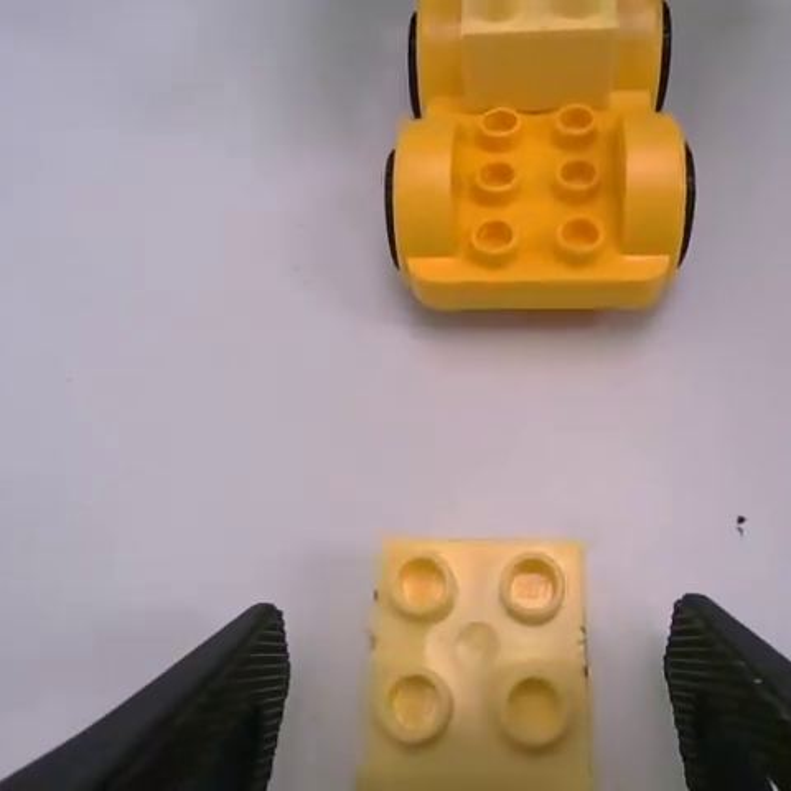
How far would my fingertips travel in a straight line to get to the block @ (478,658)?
Looks like 0.4cm.
